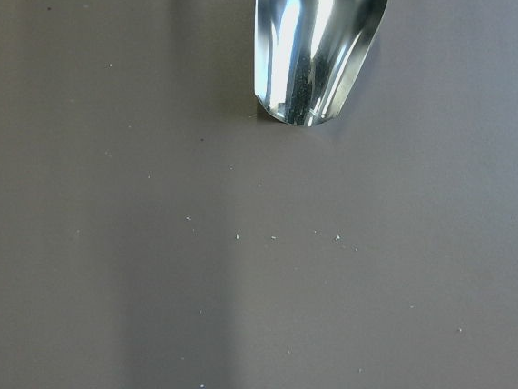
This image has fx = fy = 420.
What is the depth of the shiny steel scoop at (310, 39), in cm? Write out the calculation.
Real size ≈ 8.8 cm
Opposite edges: (255, 39), (373, 39)
Apparent size = 373 − 255 = 118 px
Distance from the camera = focal length × real size / apparent size = 420 × 8.8 / 118 = 31.3 cm
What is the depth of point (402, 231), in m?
0.34
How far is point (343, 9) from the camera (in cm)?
31.8
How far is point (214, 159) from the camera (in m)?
0.34
